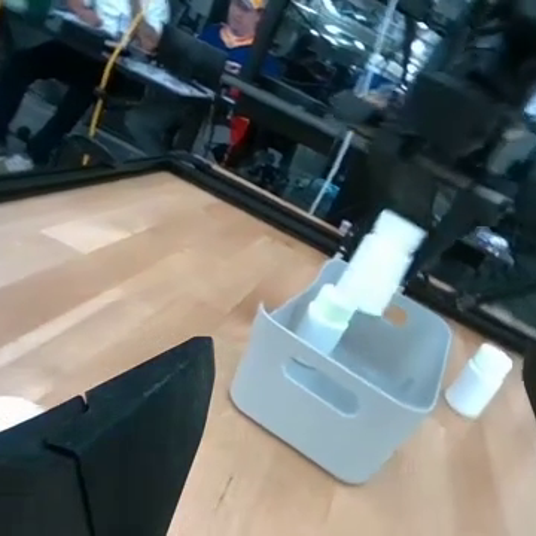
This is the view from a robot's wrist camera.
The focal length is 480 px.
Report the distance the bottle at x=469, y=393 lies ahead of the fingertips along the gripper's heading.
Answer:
Around 33.3 cm to go.
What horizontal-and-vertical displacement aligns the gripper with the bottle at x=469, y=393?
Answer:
It needs 15.1 cm to the right and 23.5 cm down.
